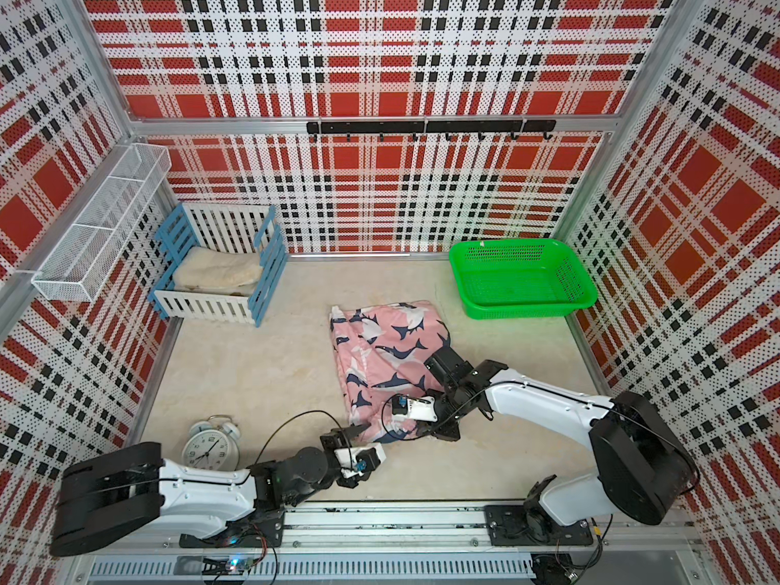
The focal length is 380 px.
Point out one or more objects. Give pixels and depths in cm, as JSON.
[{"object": "green plastic basket", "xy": [516, 278], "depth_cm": 119.5}, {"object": "beige folded towel", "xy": [199, 268], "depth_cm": 114.0}, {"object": "white wire mesh shelf", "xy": [79, 262], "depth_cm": 70.5}, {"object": "blue and white slatted crate", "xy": [218, 259], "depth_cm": 117.5}]
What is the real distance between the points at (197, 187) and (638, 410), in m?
1.118
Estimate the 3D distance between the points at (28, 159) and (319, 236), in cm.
75.1
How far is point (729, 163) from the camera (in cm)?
67.2
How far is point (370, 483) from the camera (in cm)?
80.9
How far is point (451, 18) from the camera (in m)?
0.759
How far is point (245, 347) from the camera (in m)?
1.034
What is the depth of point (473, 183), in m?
1.088
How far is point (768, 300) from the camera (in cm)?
60.9
